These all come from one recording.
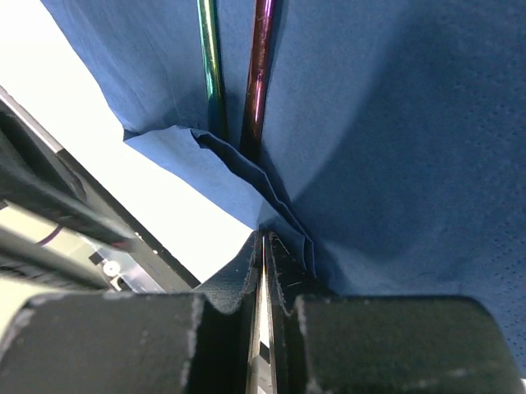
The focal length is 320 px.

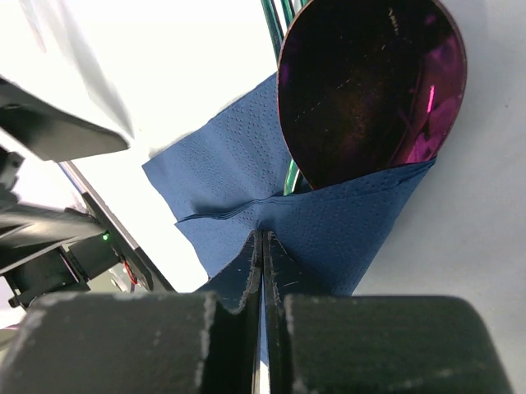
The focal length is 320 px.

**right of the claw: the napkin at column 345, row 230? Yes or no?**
Yes

